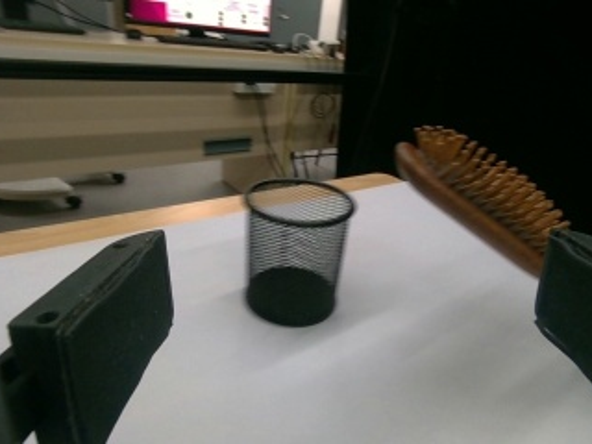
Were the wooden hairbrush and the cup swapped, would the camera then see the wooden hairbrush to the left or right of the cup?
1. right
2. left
2

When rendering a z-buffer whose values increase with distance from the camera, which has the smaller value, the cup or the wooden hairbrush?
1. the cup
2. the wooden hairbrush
2

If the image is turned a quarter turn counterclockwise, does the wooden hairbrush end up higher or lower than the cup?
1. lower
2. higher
2

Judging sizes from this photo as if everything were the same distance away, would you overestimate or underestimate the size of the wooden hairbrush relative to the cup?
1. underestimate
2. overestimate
2

